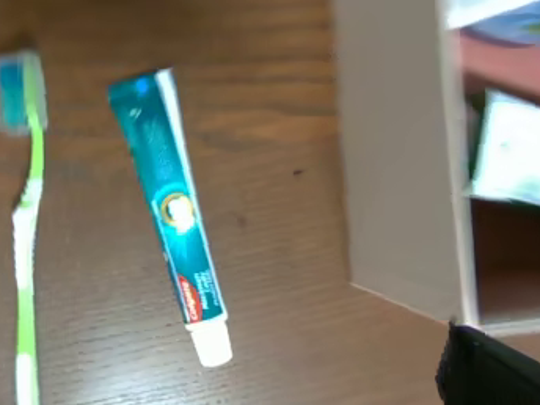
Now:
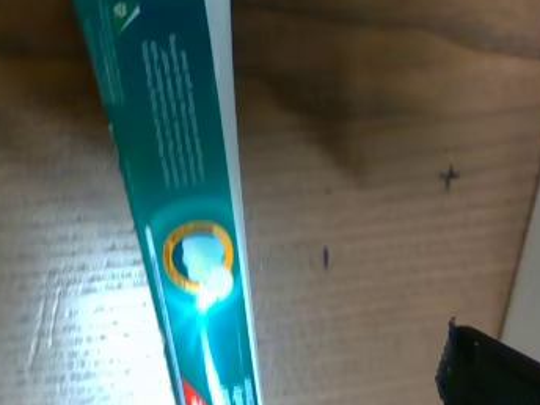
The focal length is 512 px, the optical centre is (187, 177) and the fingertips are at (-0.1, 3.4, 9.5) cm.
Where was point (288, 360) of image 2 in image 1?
[233, 279]
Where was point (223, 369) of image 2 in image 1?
[194, 264]
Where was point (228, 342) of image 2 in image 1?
[195, 251]
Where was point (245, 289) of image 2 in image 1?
[199, 224]
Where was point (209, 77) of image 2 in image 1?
[171, 135]
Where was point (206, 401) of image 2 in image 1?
[189, 282]
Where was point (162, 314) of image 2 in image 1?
[163, 240]
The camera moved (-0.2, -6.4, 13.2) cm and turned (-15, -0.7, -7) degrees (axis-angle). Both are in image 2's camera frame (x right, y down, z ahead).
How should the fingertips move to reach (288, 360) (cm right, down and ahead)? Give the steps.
Match in image 1: (233, 279)
Lens distortion: small
With the camera's turn undone = (233, 279) rotated by (15, 0.7, 7) degrees = (234, 149)
Parallax in y = 149 − 360 = -211 px
Pixels from centre = 149 − 177 = -28 px
Depth = (focal length × move down − pixels from centre × move ahead) ÷ parallax = (512 × (-6.4) − (-28) × 13.2) ÷ (-211) = (-3276.8 − (-369.6)) ÷ (-211) = -2907.2 ÷ (-211) = 13.8 cm
Right of the camera = (x − centre x) × depth ÷ focal length = (288 − 187) × 13.8 ÷ 512 = 2.7 cm
Down from the camera = (y − centre y) × depth ÷ focal length = (360 − 177) × 13.8 ÷ 512 = 4.9 cm
From the fingertips = (right, down, depth) − fingertips = (2.7, 4.9, 13.8) − (-0.1, 3.4, 9.5) = (2.8, 1.5, 4.3) cm
Would closing now pinch that exact spot? no
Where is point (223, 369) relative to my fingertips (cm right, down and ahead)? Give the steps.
Match in image 1: (194, 264)
Lens distortion: small
With the camera's turn undone = (194, 264) rotated by (15, 0.7, 7) degrees = (198, 130)
Parallax in y = 130 − 369 = -239 px
Pixels from centre = 130 − 177 = -47 px
Depth = (focal length × move down − pixels from centre × move ahead) ÷ parallax = (512 × (-6.4) − (-47) × 13.2) ÷ (-239) = (-3276.8 − (-620.4)) ÷ (-239) = -2656.4 ÷ (-239) = 11.1 cm
Right of the camera = (x − centre x) × depth ÷ focal length = (223 − 187) × 11.1 ÷ 512 = 0.8 cm
Down from the camera = (y − centre y) × depth ÷ focal length = (369 − 177) × 11.1 ÷ 512 = 4.2 cm
From the fingertips = (right, down, depth) − fingertips = (0.8, 4.2, 11.1) − (-0.1, 3.4, 9.5) = (0.9, 0.8, 1.6) cm
Would closing now pinch that exact spot? maybe
